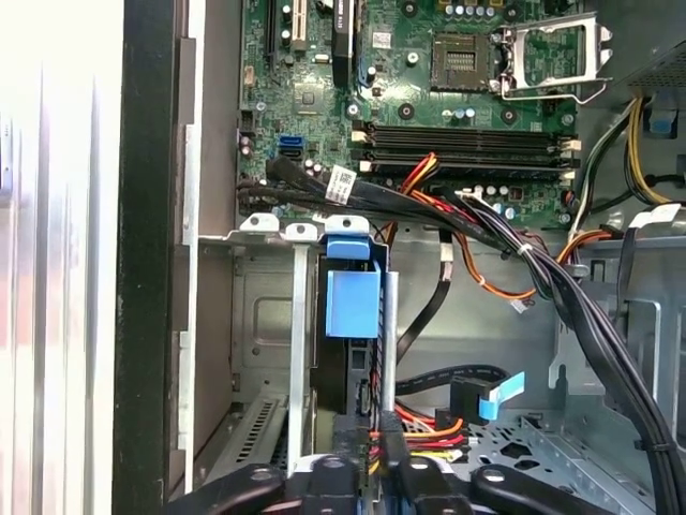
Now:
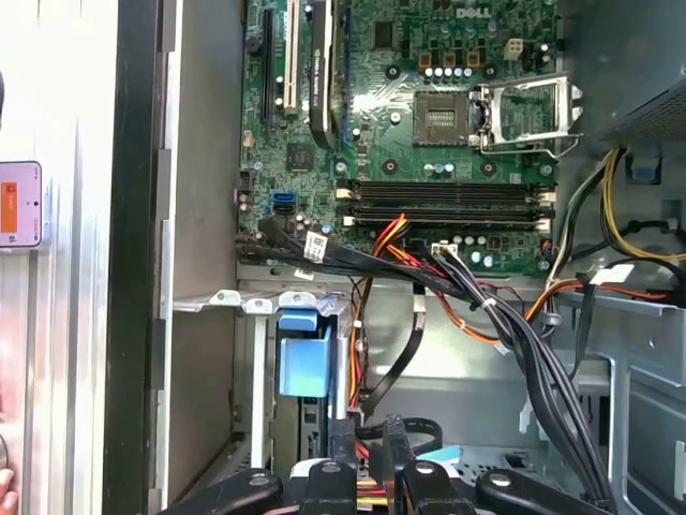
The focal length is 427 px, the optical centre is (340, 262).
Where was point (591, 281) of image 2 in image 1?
[628, 226]
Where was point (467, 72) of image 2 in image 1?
[490, 12]
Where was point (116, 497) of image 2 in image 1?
[130, 461]
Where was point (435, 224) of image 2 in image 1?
[458, 171]
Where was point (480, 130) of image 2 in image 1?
[502, 74]
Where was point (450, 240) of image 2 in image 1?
[472, 189]
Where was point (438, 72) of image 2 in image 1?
[459, 10]
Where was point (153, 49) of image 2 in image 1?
out of view
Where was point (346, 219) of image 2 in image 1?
[363, 164]
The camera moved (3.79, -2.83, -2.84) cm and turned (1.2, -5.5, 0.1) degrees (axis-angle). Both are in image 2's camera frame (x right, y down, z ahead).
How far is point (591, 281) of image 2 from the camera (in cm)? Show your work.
Match in image 1: (628, 226)
Lens distortion: small
Corrected for the turn = (628, 226) rotated by (-1.2, 5.5, -0.1) degrees = (691, 232)
Parallax in x = 691 − 591 = 100 px
Pixels from centre = 691 − 340 = 351 px
Depth = (focal length × move right − pixels from centre × move ahead) / parallax = (427 × 3.79 − 351 × (-2.84)) / 100 = (1618.33 − (-996.84)) / 100 = 2615.17 / 100 = 26.2 cm
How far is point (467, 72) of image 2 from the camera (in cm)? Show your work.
Match in image 1: (490, 12)
Lens distortion: small
Corrected for the turn = (490, 12) rotated by (-1.2, 5.5, -0.1) degrees = (535, 14)
Parallax in x = 535 − 467 = 68 px
Pixels from centre = 535 − 340 = 195 px
Depth = (focal length × move right − pixels from centre × move ahead) / parallax = (427 × 3.79 − 195 × (-2.84)) / 68 = (1618.33 − (-553.8)) / 68 = 2172.13 / 68 = 31.9 cm
